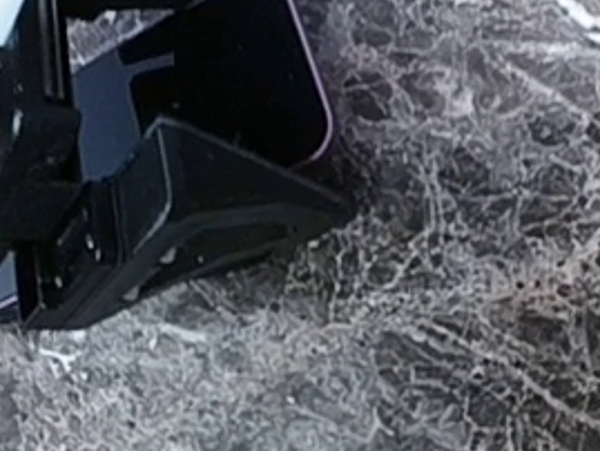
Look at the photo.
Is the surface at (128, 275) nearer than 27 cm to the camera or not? Yes.
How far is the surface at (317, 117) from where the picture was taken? 21.3 cm.
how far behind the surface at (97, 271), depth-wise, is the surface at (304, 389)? 5.1 cm.
